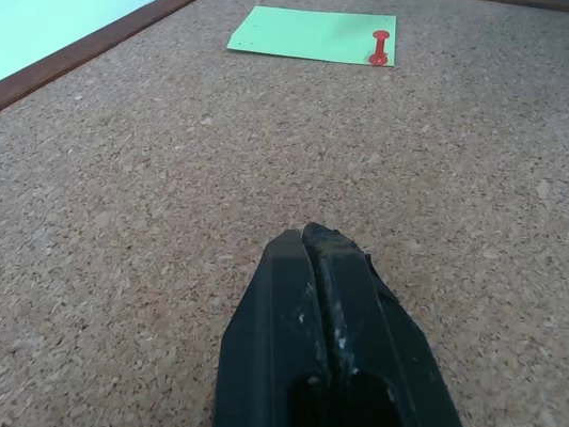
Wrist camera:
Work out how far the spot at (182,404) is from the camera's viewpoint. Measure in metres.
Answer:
~0.085 metres.
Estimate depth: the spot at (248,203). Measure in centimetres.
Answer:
~12.3 centimetres.
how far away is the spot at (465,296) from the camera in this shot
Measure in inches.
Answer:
~4.0 inches.
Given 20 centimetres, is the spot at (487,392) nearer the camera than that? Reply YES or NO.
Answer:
YES.
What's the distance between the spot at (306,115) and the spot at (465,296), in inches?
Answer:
~3.3 inches.
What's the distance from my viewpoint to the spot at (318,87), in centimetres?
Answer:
~16.5 centimetres.
